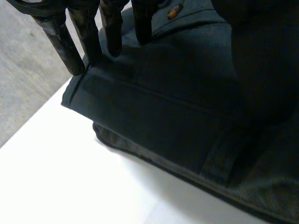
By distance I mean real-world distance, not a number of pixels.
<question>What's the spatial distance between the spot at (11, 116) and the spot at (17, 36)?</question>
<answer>Roughly 22cm</answer>
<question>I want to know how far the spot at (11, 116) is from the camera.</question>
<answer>Roughly 52cm</answer>
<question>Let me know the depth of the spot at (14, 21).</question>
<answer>Roughly 49cm</answer>
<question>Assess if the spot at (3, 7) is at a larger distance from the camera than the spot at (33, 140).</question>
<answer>Yes</answer>
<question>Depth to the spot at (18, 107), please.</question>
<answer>Roughly 53cm</answer>
